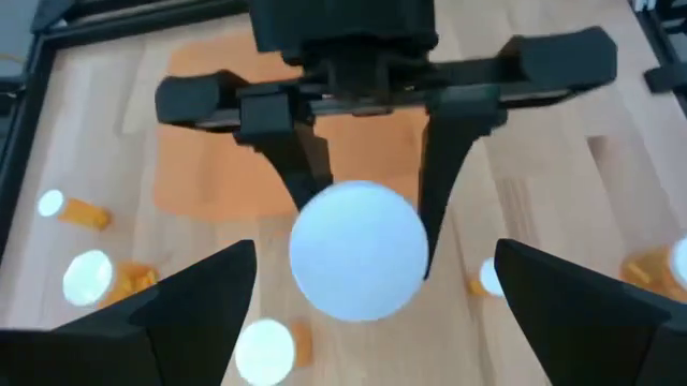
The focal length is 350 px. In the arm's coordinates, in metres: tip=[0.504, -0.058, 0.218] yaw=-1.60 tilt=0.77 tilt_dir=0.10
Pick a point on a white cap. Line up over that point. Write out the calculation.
White cap: at (359, 250)
Where the gripper would land: (378, 257)
Error right in the picture: about -0.005 m
Error up in the picture: about 0.002 m
Picture right, in the arm's axes = (cos(yaw), sin(yaw)) = (cos(-1.60), sin(-1.60)) = (-0.029, -1.000)
Picture up, in the arm's axes = (-sin(yaw), cos(yaw)) = (1.000, -0.029)
Move = error right * picture right + error up * picture up = -0.005 * (-0.029, -1.000) + 0.002 * (1.000, -0.029) = (0.002, 0.005) m
Goal = tip + move = (0.504, -0.058) + (0.002, 0.005) = (0.506, -0.053) m
Length of the move = sqrt(0.002^2 + 0.005^2) = 0.005 m
Already lined up (within 0.02 m)? 0.005 < 0.02, so yes
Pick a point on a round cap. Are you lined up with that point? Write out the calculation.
Round cap: at (87, 279)
Where the gripper would land: (378, 257)
Error right in the picture: about -0.246 m
Error up in the picture: about 0.026 m (measured parallel to the ground, though from here the point appears below the landing spot)
Picture right, in the arm's axes = (cos(yaw), sin(yaw)) = (cos(-1.60), sin(-1.60)) = (-0.029, -1.000)
Picture up, in the arm's axes = (-sin(yaw), cos(yaw)) = (1.000, -0.029)
Move = error right * picture right + error up * picture up = -0.246 * (-0.029, -1.000) + 0.026 * (1.000, -0.029) = (0.033, 0.245) m
Goal = tip + move = (0.504, -0.058) + (0.033, 0.245) = (0.537, 0.187) m
Length of the move = sqrt(0.033^2 + 0.245^2) = 0.247 m
Lined up (within 0.02 m)? 0.247 >= 0.02, so no
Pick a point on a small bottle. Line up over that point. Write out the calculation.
Small bottle: at (655, 268)
Where the gripper would land: (378, 257)
Error right in the picture: about 0.197 m
Error up in the picture: about 0.026 m (measured parallel to the ground, though from here the point appears below the landing spot)
Picture right, in the arm's axes = (cos(yaw), sin(yaw)) = (cos(-1.60), sin(-1.60)) = (-0.029, -1.000)
Picture up, in the arm's axes = (-sin(yaw), cos(yaw)) = (1.000, -0.029)
Move = error right * picture right + error up * picture up = 0.197 * (-0.029, -1.000) + 0.026 * (1.000, -0.029) = (0.020, -0.198) m
Goal = tip + move = (0.504, -0.058) + (0.020, -0.198) = (0.524, -0.256) m
Length of the move = sqrt(0.020^2 + (-0.198)^2) = 0.199 m
Already lined up (within 0.02 m)? 0.199 >= 0.02, so no
